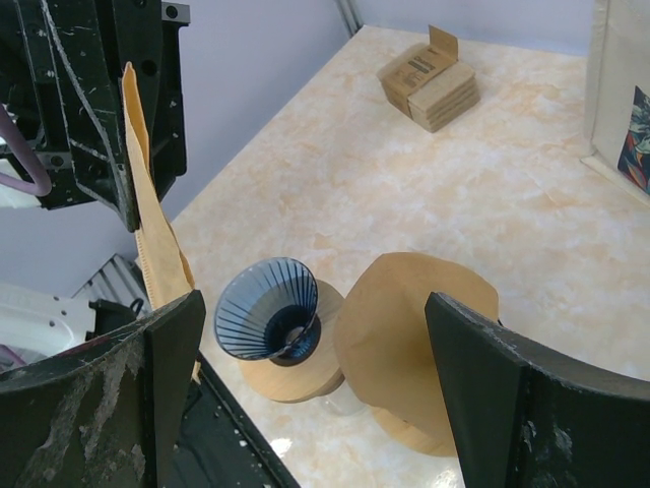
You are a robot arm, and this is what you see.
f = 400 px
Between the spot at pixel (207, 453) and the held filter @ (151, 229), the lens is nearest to the held filter @ (151, 229).
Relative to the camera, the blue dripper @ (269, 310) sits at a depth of 38.3 centimetres.
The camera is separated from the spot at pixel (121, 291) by 74.2 centimetres.
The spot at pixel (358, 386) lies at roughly 23.5 centimetres from the camera.
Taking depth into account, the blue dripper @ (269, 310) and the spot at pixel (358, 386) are 16.6 centimetres apart.
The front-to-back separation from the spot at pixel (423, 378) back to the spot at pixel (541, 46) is 36.4 centimetres.
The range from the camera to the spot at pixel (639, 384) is 7.0 centimetres.
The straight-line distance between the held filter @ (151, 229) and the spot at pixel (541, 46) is 70.1 centimetres.
